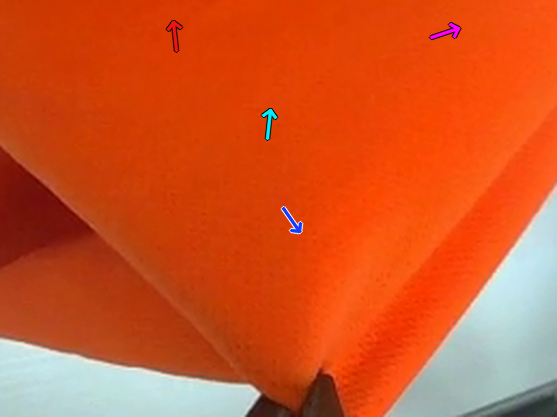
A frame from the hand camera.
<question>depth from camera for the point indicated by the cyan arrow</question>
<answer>6.3 inches</answer>
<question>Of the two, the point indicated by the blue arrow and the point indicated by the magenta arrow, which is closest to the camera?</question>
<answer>the point indicated by the blue arrow</answer>
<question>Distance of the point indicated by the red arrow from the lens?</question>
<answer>6.9 inches</answer>
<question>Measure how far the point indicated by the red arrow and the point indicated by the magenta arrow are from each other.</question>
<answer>2.3 inches</answer>
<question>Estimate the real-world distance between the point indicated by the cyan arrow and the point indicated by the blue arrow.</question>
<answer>1.1 inches</answer>
